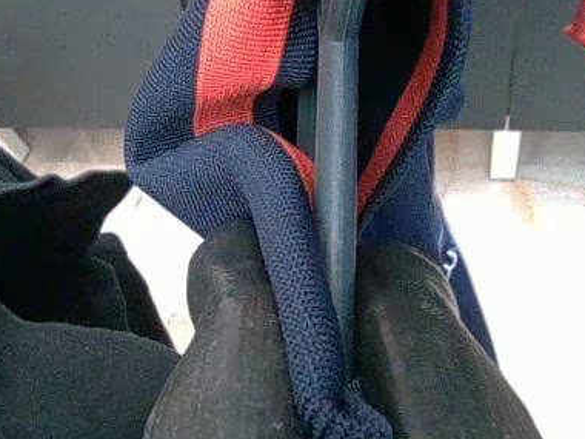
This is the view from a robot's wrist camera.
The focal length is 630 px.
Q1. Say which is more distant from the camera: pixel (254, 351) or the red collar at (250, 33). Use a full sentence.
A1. Given pixel (254, 351) and the red collar at (250, 33), the farther one from the lens is the red collar at (250, 33).

